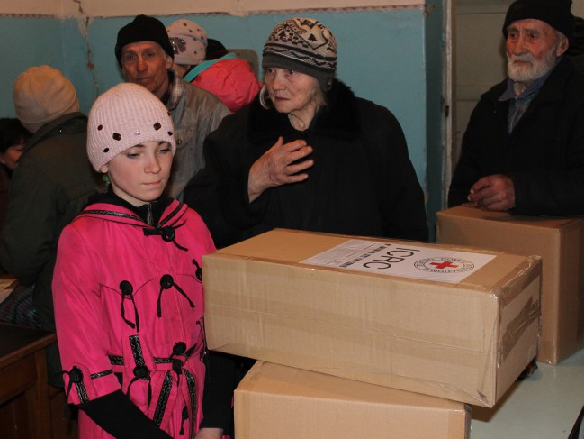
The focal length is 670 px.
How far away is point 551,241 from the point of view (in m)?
1.66

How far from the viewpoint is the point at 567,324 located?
5.81ft

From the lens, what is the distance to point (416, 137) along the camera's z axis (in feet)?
11.3

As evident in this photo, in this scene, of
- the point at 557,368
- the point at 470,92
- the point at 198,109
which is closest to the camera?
the point at 557,368

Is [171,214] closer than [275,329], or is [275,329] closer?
[275,329]

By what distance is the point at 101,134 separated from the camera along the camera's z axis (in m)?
1.49

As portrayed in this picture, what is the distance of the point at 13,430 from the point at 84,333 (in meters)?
1.27

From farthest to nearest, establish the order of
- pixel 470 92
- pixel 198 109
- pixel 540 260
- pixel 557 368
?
pixel 470 92 → pixel 198 109 → pixel 557 368 → pixel 540 260

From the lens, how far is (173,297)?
147cm

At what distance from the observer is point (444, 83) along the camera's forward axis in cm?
366

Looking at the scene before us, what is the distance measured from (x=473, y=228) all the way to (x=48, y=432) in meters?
1.64

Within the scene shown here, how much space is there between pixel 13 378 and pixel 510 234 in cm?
156

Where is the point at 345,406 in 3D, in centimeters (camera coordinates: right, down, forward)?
(9, 32, 117)

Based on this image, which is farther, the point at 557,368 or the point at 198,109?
the point at 198,109

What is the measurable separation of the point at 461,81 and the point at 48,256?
13.6 ft

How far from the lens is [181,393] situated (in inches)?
57.5

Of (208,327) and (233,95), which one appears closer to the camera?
(208,327)

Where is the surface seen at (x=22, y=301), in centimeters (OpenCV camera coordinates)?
(-100, 30, 247)

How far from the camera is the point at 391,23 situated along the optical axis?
336 cm

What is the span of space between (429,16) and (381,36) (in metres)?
0.25

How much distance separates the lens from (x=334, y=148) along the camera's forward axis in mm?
1864

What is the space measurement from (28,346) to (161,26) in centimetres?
146

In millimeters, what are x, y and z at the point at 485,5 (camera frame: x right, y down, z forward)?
(1522, -1678, 5324)
